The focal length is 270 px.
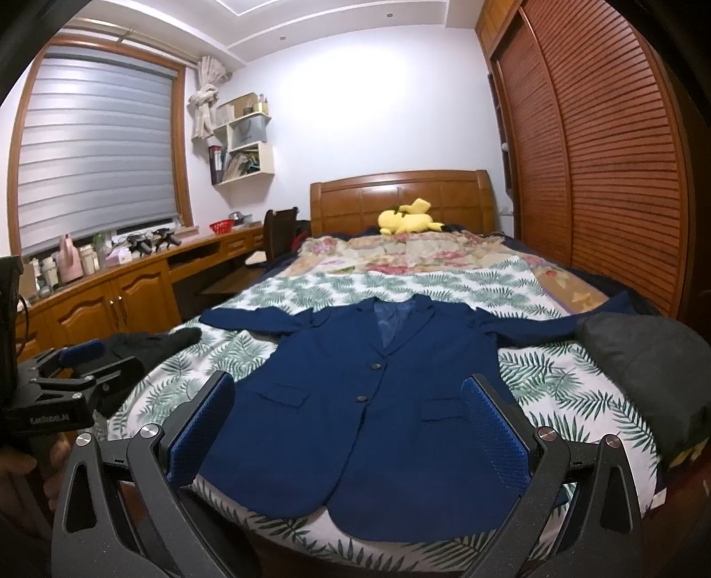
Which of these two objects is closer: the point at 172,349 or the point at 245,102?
the point at 172,349

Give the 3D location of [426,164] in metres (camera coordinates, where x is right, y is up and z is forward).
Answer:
(0.635, 1.045, 1.953)

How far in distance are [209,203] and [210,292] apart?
1.023 metres

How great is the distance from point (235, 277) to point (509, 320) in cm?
168.4

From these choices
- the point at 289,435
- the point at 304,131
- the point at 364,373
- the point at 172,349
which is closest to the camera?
the point at 289,435

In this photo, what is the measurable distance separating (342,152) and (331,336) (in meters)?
1.906

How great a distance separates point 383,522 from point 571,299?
2.427 feet

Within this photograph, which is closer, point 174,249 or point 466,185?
point 174,249

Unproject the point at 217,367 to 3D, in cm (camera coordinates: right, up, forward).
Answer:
(-29.7, -16.5, 56.1)

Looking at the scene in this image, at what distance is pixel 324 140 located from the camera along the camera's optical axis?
205.2 cm

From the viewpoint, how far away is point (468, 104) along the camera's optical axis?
5.522 ft

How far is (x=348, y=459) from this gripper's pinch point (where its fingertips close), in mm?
232

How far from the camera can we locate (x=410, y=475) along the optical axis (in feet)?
0.843

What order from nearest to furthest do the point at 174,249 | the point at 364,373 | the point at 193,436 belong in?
the point at 193,436 → the point at 364,373 → the point at 174,249

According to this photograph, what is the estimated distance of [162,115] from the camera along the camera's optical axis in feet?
4.738

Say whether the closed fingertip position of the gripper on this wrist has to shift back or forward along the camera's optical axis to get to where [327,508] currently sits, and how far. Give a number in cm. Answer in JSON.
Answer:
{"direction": "forward", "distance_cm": 10.5}

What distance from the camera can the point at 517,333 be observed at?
49.5 centimetres

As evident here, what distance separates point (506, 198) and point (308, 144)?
1728 millimetres

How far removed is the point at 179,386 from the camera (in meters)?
0.477

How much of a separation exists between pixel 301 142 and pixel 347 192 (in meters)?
0.641

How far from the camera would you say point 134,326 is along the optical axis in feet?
3.356

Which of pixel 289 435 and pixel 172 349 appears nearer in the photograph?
pixel 289 435

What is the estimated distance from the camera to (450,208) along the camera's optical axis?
1.901 meters

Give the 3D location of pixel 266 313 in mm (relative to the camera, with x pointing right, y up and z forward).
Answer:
(-239, -53, 785)

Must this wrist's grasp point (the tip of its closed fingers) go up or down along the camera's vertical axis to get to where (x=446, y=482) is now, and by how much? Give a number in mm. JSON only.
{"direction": "down", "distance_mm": 171}

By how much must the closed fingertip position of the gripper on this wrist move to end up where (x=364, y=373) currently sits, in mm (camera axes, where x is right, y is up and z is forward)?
(30, -106, 358)

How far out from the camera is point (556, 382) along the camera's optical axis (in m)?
0.351
